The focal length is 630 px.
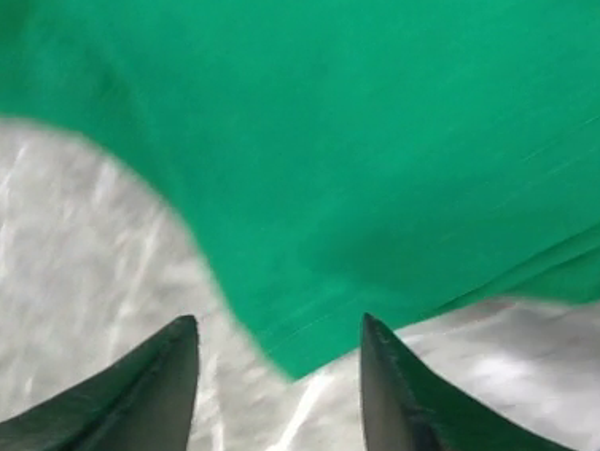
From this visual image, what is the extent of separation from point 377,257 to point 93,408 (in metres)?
0.10

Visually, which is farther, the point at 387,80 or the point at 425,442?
the point at 387,80

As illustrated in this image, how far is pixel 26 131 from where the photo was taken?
247mm

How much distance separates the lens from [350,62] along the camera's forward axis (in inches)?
6.72

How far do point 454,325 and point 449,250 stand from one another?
0.076ft

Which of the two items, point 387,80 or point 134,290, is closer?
point 387,80

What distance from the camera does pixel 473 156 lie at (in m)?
0.16

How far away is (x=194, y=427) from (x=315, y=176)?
0.12m

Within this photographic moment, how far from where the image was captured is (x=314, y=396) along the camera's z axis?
0.20 m

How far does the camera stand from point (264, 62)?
185mm

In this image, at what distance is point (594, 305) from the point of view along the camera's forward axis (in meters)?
0.15

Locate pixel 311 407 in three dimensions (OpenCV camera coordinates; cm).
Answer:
(0.4, 6.0, 20.6)

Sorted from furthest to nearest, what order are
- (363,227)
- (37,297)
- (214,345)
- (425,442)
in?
(37,297) > (214,345) > (363,227) > (425,442)

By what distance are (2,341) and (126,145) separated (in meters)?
0.14

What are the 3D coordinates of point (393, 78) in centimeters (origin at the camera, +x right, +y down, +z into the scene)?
(2.4, -3.8, 16.5)

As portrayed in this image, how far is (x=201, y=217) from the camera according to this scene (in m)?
0.21

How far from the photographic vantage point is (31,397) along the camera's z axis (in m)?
0.29

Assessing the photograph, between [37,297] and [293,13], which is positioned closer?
[293,13]

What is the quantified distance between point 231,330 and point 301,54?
0.10 metres

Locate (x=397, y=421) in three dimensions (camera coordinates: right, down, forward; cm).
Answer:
(1.5, 3.0, 9.3)

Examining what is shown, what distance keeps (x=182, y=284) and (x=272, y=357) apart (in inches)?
1.73

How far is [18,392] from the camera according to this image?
293mm

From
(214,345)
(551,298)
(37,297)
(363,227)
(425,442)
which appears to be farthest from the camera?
(37,297)
